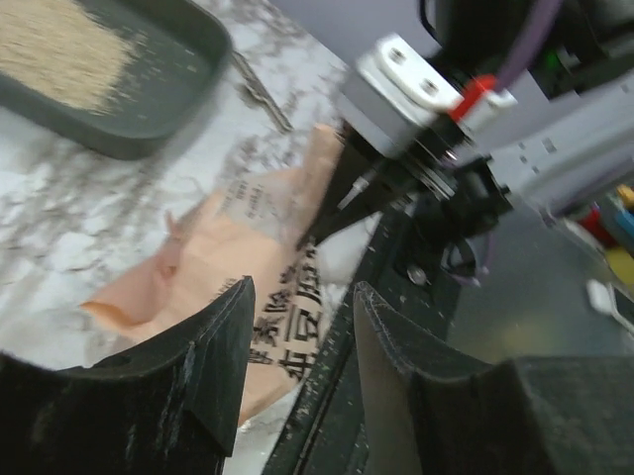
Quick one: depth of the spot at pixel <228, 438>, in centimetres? About 11 cm.
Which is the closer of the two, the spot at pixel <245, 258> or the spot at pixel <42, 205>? The spot at pixel <245, 258>.
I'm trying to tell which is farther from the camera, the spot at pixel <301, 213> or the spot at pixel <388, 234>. The spot at pixel <388, 234>.
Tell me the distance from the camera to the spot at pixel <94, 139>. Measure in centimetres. About 38 cm.
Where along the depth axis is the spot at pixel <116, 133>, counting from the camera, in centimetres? About 36 cm.
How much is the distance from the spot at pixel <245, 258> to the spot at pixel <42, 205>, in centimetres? About 22 cm.
